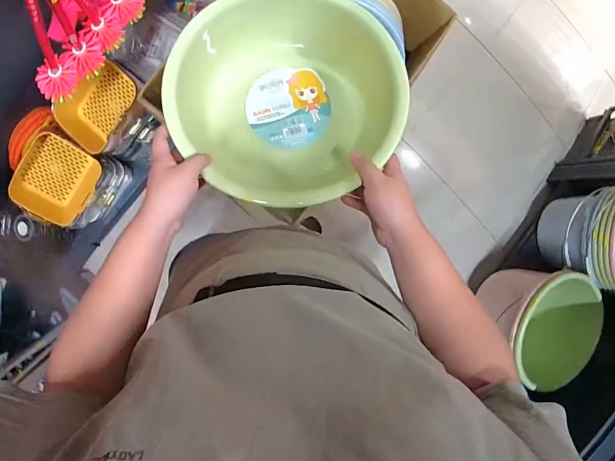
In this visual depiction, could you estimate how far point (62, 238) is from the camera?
1121 millimetres

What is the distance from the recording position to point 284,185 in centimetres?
60.0

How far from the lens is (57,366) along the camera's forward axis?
328mm

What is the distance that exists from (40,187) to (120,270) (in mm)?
846

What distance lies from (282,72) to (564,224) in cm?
116.1

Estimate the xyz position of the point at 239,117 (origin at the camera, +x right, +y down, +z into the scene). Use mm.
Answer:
(-108, -182, 613)

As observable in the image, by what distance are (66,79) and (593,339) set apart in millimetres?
1681

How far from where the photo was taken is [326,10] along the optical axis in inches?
21.28

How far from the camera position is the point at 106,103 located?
3.255 ft

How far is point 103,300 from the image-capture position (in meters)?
0.36

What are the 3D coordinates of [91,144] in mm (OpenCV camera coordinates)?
(-623, -247, 1005)

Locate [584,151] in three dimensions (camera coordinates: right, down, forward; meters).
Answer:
(1.357, -0.374, 1.554)

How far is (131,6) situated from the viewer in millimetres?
662

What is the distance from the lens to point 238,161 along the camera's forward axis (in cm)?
60.9

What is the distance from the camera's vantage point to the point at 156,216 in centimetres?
41.9

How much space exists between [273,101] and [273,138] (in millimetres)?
64

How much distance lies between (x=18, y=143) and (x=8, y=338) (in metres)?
0.71
